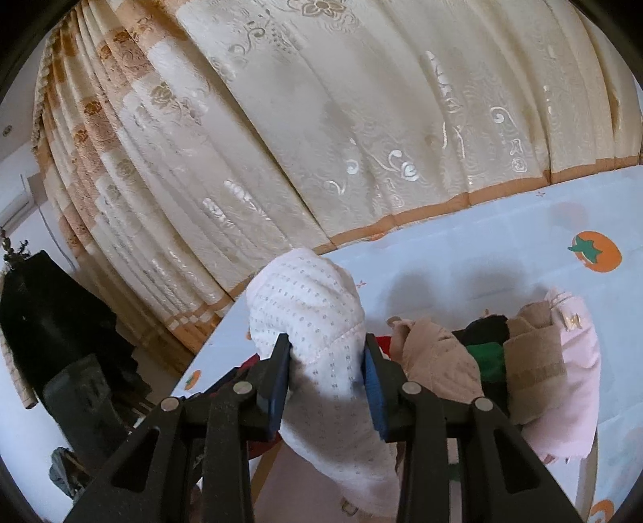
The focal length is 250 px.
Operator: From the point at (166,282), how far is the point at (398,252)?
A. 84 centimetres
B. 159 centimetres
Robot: A. 84 centimetres
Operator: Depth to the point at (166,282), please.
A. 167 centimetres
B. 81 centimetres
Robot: B. 81 centimetres
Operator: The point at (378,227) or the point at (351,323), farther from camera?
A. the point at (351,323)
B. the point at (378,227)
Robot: B. the point at (378,227)
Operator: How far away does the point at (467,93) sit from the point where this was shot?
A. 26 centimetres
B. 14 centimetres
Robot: A. 26 centimetres
